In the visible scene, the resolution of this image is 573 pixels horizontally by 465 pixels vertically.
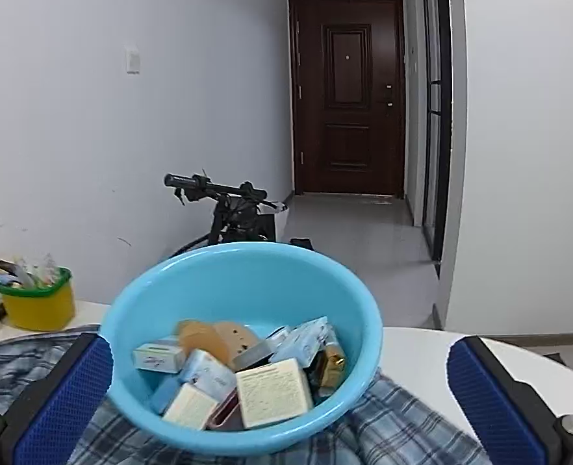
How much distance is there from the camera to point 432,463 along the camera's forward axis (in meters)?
0.333

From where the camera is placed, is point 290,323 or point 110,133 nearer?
point 290,323

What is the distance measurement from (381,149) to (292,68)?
1288 mm

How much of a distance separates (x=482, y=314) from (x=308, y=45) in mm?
3325

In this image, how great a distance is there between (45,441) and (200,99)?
2.114 m

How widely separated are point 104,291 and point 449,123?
7.241 ft

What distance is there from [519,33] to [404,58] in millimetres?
2722

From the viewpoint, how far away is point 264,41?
10.025 feet

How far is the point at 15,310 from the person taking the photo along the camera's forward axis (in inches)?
22.84

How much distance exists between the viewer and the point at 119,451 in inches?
14.98

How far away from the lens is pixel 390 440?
36.2cm

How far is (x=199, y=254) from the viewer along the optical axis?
52.7cm

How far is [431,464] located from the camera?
33.3 cm

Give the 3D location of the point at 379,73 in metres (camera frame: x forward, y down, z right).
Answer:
(3.850, -1.644, 0.971)

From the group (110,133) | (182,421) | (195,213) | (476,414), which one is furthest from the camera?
(195,213)

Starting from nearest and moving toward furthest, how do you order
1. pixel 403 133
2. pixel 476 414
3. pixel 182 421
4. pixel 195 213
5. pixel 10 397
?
pixel 476 414 < pixel 182 421 < pixel 10 397 < pixel 195 213 < pixel 403 133

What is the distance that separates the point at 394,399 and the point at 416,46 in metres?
3.372

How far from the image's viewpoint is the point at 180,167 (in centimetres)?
185.4

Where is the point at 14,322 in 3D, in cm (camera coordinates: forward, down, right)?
(59.6, 16.9, -49.6)

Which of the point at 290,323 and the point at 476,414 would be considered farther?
the point at 290,323

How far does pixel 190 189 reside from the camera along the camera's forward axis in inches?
44.83

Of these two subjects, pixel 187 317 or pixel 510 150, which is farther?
pixel 510 150

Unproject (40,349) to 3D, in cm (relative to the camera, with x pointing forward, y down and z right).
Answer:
(50.9, 18.2, -37.4)
